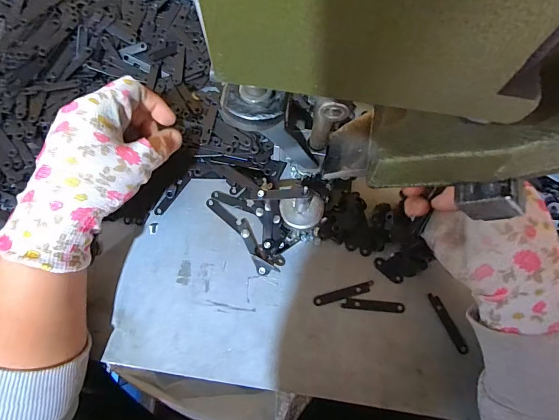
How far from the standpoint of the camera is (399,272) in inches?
12.87

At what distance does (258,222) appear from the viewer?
0.335m

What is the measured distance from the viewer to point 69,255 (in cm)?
24.7

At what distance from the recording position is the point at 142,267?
323 mm

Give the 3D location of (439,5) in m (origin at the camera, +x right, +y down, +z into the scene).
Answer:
(0.034, -0.043, 0.077)

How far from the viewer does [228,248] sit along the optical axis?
12.97 inches

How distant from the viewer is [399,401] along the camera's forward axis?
0.964 feet

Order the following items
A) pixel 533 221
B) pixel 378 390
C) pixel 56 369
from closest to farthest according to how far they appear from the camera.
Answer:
1. pixel 533 221
2. pixel 56 369
3. pixel 378 390

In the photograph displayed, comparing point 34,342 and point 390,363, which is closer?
point 34,342

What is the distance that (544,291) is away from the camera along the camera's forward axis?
229mm

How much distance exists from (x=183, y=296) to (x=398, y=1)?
287 millimetres

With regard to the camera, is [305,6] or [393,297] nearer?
[305,6]

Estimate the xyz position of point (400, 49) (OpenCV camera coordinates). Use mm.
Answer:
(30, -39, 90)

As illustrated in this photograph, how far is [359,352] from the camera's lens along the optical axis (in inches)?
11.93

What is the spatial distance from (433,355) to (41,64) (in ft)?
1.473

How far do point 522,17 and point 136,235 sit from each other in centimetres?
32.0

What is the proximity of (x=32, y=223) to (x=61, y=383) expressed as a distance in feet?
0.384

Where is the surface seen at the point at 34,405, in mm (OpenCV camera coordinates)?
(-167, 132, 249)

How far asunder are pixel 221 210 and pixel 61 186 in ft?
0.448

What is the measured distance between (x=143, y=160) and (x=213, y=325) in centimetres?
14.7

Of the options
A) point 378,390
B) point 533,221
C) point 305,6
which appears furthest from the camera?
point 378,390

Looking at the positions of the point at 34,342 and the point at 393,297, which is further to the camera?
the point at 393,297

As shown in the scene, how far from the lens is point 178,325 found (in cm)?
30.9
